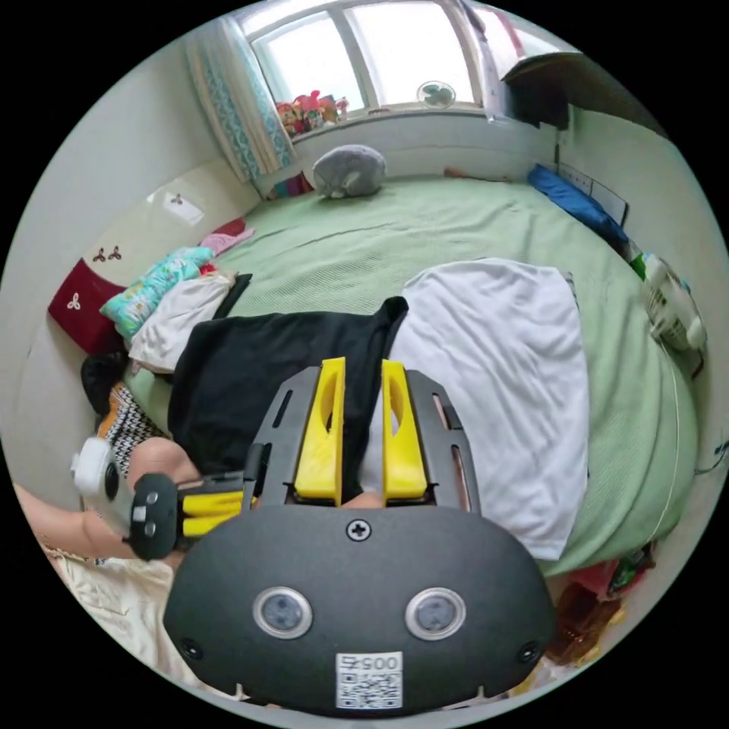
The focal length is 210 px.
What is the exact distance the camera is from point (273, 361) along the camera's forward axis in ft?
1.254

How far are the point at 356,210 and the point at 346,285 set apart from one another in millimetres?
577

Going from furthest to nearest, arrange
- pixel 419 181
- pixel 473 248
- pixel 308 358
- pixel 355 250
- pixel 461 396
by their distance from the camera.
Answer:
1. pixel 419 181
2. pixel 355 250
3. pixel 473 248
4. pixel 308 358
5. pixel 461 396

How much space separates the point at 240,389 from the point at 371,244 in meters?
0.487

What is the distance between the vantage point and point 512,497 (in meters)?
0.165

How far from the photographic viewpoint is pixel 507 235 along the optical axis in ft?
1.494

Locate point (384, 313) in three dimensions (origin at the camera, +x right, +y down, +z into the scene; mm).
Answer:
(25, -84, 314)

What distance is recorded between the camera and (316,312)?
402mm

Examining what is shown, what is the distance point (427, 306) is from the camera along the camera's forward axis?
0.282 m

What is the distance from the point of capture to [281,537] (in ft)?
0.135

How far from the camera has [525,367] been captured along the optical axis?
20.3 cm

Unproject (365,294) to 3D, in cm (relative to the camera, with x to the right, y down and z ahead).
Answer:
(-0.4, -15.5, 42.6)

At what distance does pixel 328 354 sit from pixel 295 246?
551 mm

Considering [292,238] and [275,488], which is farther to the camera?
[292,238]

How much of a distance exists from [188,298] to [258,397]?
45.0cm

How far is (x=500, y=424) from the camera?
0.628ft

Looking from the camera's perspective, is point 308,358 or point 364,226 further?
point 364,226

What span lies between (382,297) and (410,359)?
203mm

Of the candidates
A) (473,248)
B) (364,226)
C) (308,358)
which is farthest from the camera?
(364,226)

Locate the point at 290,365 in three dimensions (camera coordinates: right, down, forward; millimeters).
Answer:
(-136, -6, 361)

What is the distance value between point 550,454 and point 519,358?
11.6 centimetres

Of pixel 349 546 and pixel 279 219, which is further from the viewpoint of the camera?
pixel 279 219

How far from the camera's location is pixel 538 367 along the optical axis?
0.665 feet
